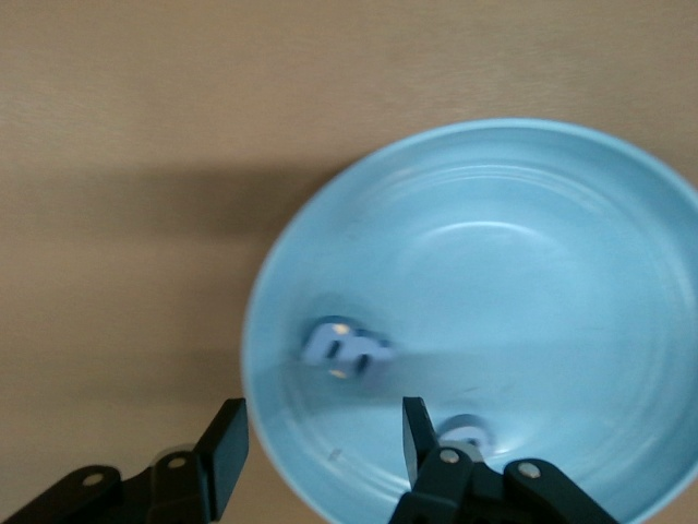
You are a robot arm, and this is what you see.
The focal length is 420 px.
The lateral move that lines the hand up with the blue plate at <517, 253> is 0.081 m to the right.
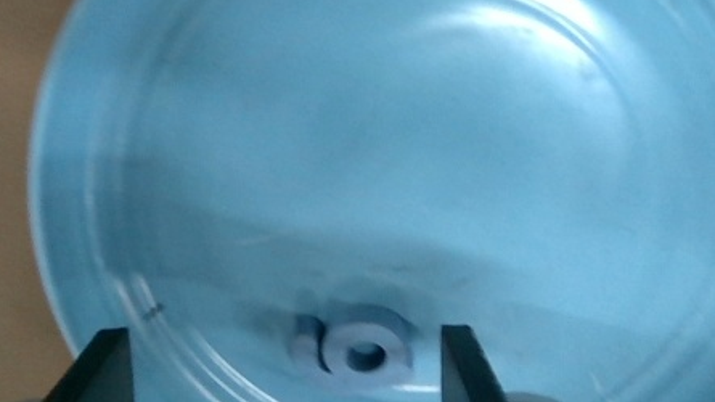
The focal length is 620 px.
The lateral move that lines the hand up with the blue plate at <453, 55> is 0.043 m to the right.
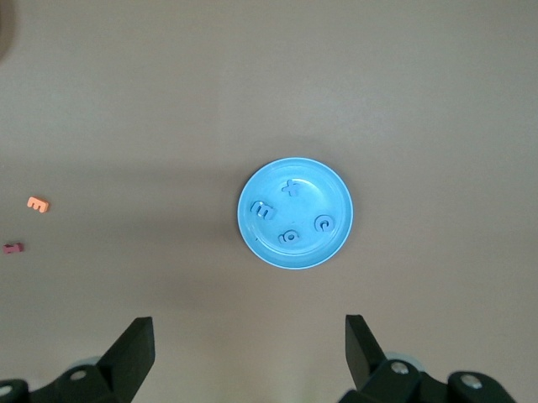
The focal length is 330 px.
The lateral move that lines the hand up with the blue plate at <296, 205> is 0.060 m to the right.
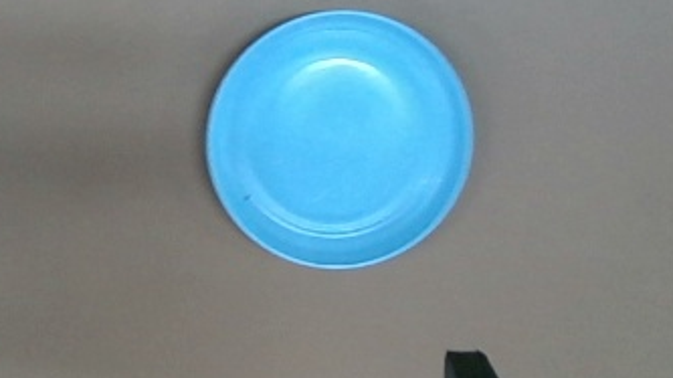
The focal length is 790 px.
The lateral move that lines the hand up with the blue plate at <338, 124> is 0.071 m to the right.
